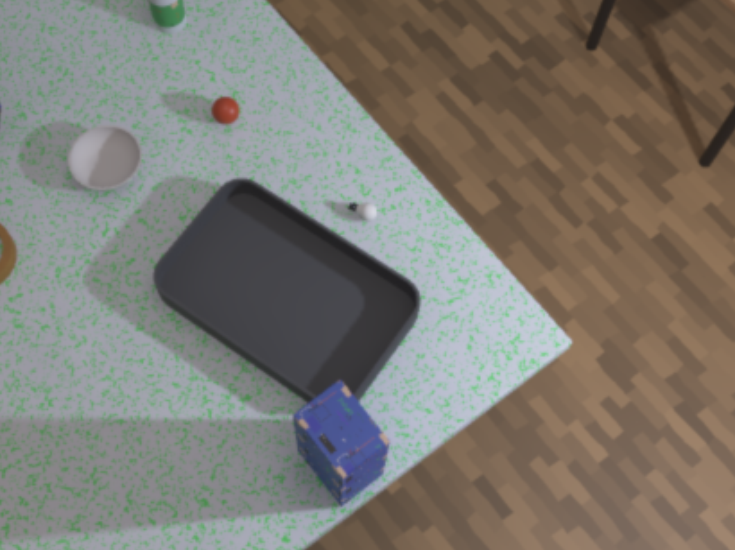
The photo places the spot at x=386, y=500 at a depth of 2.03 metres.
Between the bowl at x=104, y=158 and the spot at x=443, y=464, the one that comes first in depth is the bowl at x=104, y=158.
The camera sees the tray at x=287, y=292 at a depth of 1.37 metres.
The estimated depth of the spot at x=337, y=418 from the camera is 1.13 metres.
The camera is separated from the spot at x=129, y=160 by 1.43 metres.
The bowl at x=104, y=158 and the tray at x=287, y=292 are 0.33 metres apart.
